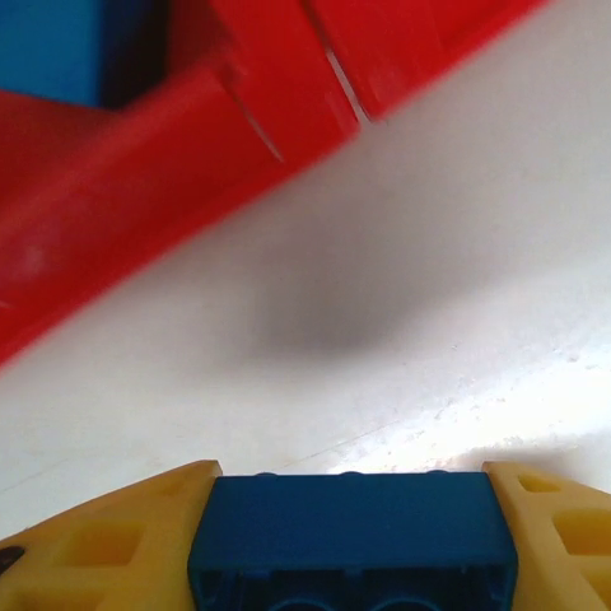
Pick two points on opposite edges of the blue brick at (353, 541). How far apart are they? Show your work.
Physical size: about 4.2 cm
Opposite edges: (195, 541), (513, 541)
Size in pixels = 513 - 195 = 318 px
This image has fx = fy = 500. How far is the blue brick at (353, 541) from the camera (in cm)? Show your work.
Depth = focal length * physical size / size in pixels = 500 * 4.2 / 318 = 6.6 cm
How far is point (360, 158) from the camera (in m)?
0.122
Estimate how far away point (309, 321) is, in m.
0.133
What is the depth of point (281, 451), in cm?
14.5
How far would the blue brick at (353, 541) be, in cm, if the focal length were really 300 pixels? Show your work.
Depth = focal length * physical size / size in pixels = 300 * 4.2 / 318 = 4.0 cm
